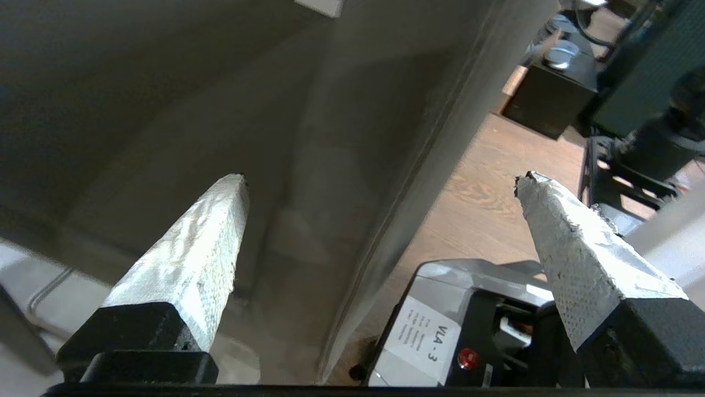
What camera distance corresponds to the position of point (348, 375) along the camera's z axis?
2.439 feet
